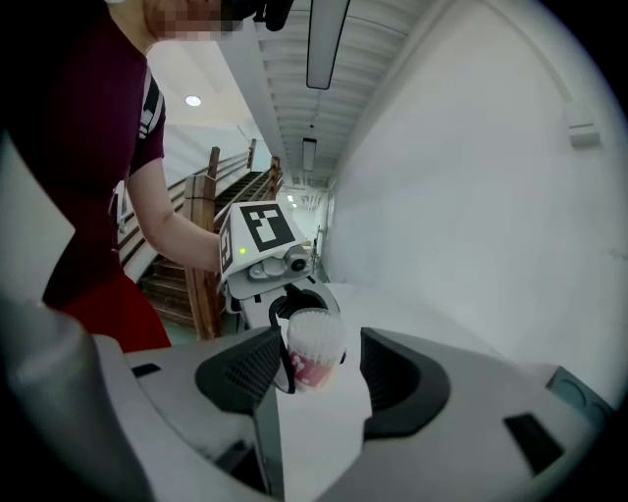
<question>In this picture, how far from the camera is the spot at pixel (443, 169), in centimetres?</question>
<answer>About 45.4 cm.</answer>
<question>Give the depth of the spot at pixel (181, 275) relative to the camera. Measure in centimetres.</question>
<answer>146.9 cm, roughly.</answer>
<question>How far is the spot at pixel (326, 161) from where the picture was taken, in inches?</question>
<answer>Depth: 115.5 in.</answer>
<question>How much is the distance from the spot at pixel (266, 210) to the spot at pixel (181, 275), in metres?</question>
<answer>I get 2.132 m.</answer>
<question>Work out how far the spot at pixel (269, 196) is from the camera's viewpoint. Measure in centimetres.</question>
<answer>About 264.5 cm.</answer>
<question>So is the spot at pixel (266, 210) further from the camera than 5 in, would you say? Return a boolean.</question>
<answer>true</answer>
